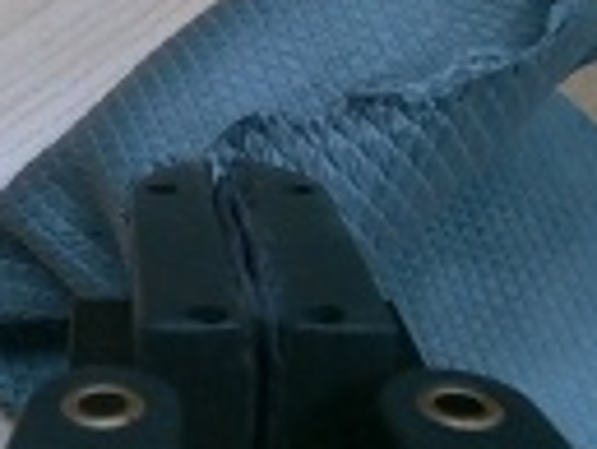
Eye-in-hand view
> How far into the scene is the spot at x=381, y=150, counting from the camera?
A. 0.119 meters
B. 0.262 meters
A.
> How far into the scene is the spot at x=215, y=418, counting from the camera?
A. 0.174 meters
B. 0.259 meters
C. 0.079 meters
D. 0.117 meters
C.
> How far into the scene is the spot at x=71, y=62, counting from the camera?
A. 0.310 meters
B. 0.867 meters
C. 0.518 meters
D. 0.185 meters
D.
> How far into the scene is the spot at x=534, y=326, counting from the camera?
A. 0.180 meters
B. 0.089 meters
A.
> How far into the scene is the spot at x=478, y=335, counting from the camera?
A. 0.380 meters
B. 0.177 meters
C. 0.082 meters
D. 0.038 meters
B.
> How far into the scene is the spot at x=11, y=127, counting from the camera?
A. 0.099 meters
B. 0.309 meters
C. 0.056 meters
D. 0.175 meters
D.
